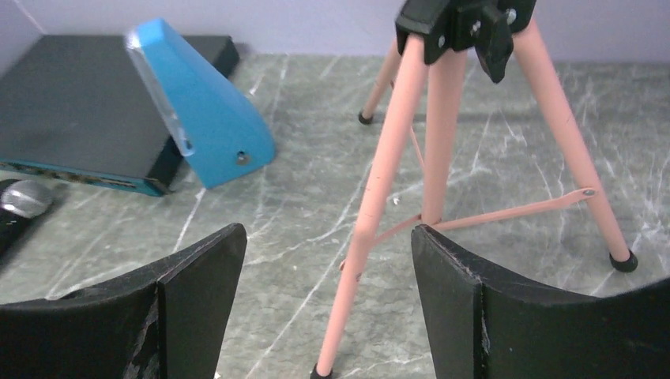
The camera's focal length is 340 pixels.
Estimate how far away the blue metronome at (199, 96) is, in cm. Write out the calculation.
Physical size ≈ 8.5 cm
Edge pixels: (162, 117), (229, 81)
Apparent size = sqrt((229 - 162)^2 + (117 - 81)^2) = 76 px
Distance from the camera = focal length * physical size / apparent size = 340 * 8.5 / 76 = 38.0 cm
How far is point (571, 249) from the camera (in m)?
0.345
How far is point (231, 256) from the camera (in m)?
0.131
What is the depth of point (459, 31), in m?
0.145
